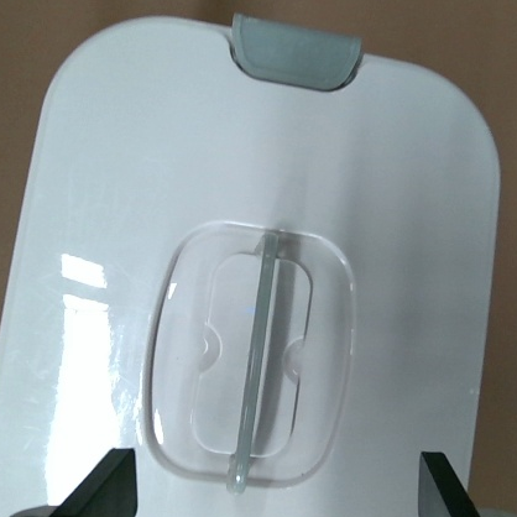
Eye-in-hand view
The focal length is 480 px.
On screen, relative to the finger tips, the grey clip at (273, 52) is higher.
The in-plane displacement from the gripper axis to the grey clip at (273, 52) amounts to 0.8 cm to the left and 17.0 cm up.
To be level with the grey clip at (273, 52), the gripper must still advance 9.2 cm.
